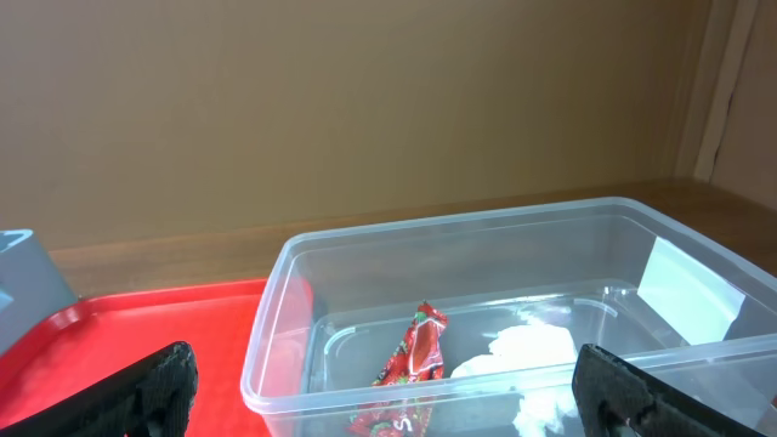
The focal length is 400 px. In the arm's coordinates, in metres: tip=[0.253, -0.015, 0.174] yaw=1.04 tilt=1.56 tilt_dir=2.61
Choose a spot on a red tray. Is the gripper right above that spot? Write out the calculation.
Red tray: at (103, 333)
Spot straight below the gripper: below the picture
Offset right in the picture ≈ -0.315 m
Offset up in the picture ≈ 0.246 m
Picture right, in the arm's axes = (cos(yaw), sin(yaw)) = (cos(1.04), sin(1.04)) = (0.506, 0.862)
Picture up, in the arm's axes = (-sin(yaw), cos(yaw)) = (-0.862, 0.506)
Move = offset right · picture right + offset up · picture up = -0.315 · (0.506, 0.862) + 0.246 · (-0.862, 0.506) = (-0.371, -0.147) m
Target = tip + move = (0.253, -0.015) + (-0.371, -0.147) = (-0.118, -0.162) m
Distance to move = √((-0.371)² + (-0.147)²) = 0.399 m
Lined up (within 0.02 m)? 0.399 ≥ 0.02, so no
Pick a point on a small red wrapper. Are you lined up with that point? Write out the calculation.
Small red wrapper: at (414, 364)
Spot straight below the gripper: below the picture
Offset right in the picture ≈ 0.007 m
Offset up in the picture ≈ 0.157 m
Picture right, in the arm's axes = (cos(yaw), sin(yaw)) = (cos(1.04), sin(1.04)) = (0.506, 0.862)
Picture up, in the arm's axes = (-sin(yaw), cos(yaw)) = (-0.862, 0.506)
Move = offset right · picture right + offset up · picture up = 0.007 · (0.506, 0.862) + 0.157 · (-0.862, 0.506) = (-0.132, 0.085) m
Target = tip + move = (0.253, -0.015) + (-0.132, 0.085) = (0.121, 0.070) m
Distance to move = √((-0.132)² + 0.085²) = 0.157 m
Lined up (within 0.02 m)? 0.157 ≥ 0.02, so no
